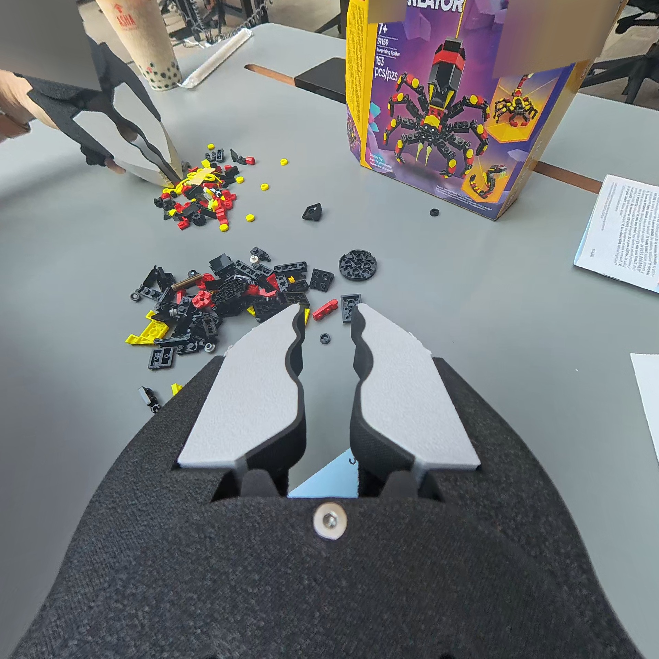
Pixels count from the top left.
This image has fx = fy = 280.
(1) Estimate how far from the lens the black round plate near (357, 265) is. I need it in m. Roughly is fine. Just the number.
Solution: 0.24
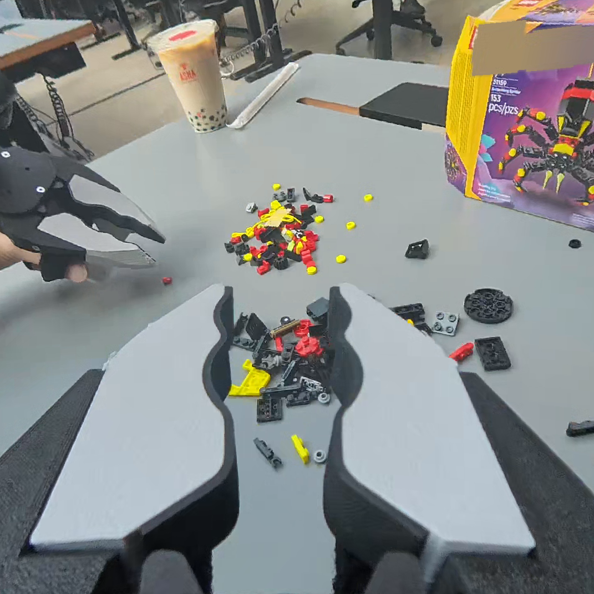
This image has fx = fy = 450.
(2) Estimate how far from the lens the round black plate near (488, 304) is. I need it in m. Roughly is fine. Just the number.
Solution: 0.32
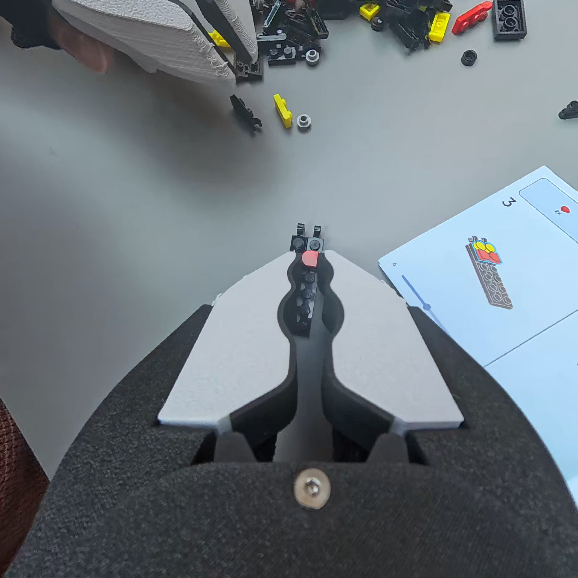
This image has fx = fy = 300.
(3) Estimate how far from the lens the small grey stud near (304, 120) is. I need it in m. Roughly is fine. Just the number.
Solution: 0.16
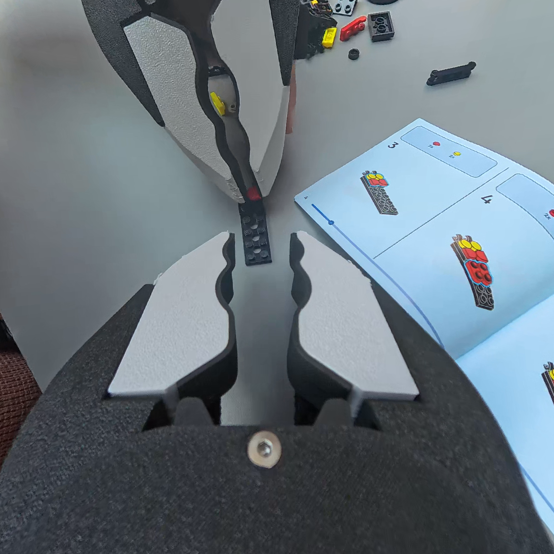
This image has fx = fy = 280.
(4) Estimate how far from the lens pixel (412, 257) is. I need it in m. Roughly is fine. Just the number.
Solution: 0.14
